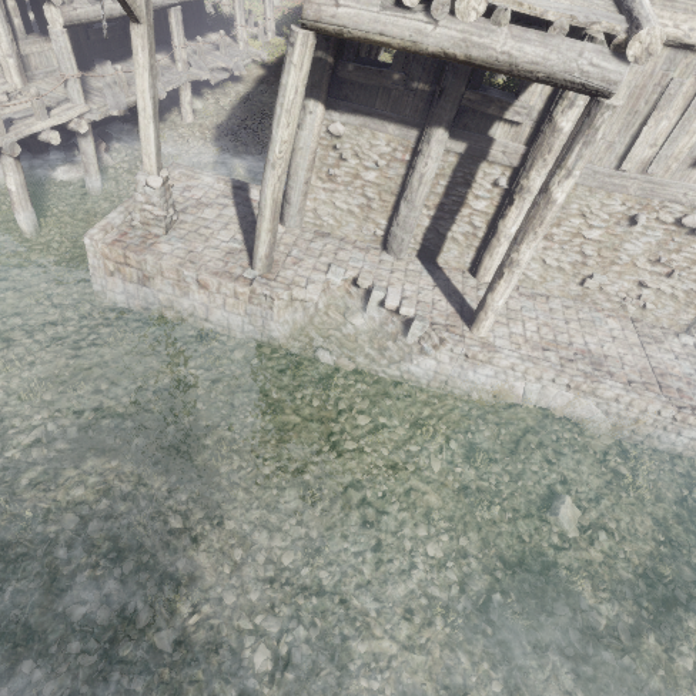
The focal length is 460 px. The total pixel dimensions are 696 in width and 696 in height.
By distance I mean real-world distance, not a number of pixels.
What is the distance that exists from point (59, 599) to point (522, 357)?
28.1 ft

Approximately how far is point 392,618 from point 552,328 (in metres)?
6.68

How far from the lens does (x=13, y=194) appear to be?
10.3 metres

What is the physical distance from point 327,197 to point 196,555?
25.5ft

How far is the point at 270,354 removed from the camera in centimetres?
974

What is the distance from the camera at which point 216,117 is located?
1577 centimetres

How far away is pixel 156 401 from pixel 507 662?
685 cm

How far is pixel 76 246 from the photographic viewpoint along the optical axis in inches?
434

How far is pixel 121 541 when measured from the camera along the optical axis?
6.69 m

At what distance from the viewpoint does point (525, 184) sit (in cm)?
927

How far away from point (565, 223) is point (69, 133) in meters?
14.4

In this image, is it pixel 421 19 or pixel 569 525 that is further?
pixel 569 525

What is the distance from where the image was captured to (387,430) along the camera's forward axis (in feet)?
29.4

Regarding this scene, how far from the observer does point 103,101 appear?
38.5 feet

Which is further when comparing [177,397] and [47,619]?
[177,397]

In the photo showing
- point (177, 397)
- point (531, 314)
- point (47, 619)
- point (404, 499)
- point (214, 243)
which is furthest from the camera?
point (531, 314)

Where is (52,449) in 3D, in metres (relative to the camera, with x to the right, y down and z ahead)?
(-5.01, 1.71, 7.39)

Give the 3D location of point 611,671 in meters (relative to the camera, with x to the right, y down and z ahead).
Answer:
(3.59, 4.43, 6.91)

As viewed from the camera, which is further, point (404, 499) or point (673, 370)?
point (673, 370)

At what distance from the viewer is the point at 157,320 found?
9.81 metres

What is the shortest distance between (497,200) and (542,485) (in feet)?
18.9

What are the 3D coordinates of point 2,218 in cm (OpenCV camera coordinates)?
(-923, -345, 1123)

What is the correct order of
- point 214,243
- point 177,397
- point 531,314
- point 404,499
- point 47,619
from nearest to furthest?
1. point 47,619
2. point 404,499
3. point 177,397
4. point 214,243
5. point 531,314
